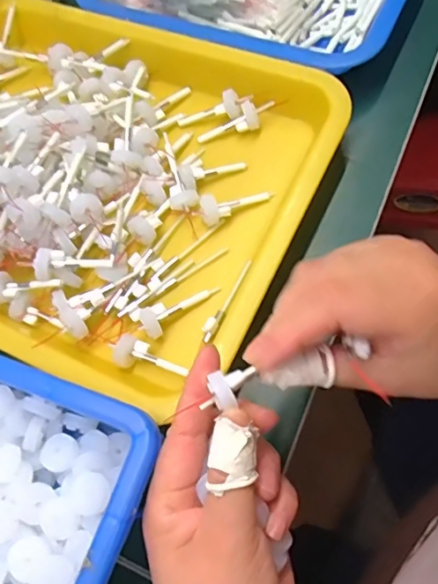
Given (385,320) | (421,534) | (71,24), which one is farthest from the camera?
(71,24)

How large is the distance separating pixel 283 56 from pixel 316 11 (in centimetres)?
7.3

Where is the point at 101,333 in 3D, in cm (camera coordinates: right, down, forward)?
(-7.4, 2.6, 32.5)

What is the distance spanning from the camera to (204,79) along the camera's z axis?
39.5 centimetres

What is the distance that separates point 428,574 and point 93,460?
208mm

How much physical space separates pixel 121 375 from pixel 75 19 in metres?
0.29

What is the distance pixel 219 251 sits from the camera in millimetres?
347

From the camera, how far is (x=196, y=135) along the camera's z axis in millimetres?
385

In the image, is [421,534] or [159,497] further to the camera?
[421,534]

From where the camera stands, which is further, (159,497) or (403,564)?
(403,564)

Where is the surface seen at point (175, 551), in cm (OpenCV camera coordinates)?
(-1.9, 11.6, 22.7)

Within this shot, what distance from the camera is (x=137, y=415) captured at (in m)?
0.25

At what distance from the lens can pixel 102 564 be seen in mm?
232

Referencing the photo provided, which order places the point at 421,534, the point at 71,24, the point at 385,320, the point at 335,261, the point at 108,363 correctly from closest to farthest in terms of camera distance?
1. the point at 385,320
2. the point at 335,261
3. the point at 108,363
4. the point at 421,534
5. the point at 71,24

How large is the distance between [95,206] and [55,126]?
0.07m

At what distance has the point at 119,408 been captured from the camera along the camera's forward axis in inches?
10.17

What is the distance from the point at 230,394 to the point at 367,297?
3.04 inches

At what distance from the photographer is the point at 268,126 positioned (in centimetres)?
38.2

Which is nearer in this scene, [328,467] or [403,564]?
[403,564]

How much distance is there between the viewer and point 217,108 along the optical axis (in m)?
0.38

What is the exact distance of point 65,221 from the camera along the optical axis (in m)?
0.33

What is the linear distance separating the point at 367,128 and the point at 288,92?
63mm

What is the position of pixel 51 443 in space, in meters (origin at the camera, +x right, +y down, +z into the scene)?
(-0.096, 0.087, 0.293)
